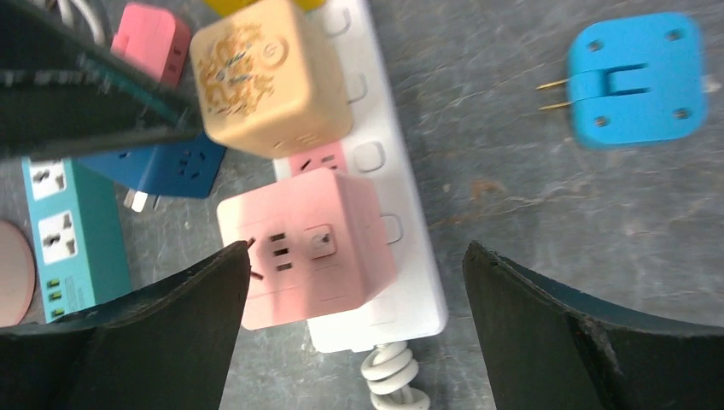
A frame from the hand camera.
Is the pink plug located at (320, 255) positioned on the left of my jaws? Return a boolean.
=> True
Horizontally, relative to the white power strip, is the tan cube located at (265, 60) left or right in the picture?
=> Left.
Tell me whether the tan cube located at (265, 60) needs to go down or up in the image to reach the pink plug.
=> Down.
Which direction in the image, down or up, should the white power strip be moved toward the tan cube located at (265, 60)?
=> Up.
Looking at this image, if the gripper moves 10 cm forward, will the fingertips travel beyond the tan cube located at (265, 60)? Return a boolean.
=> True
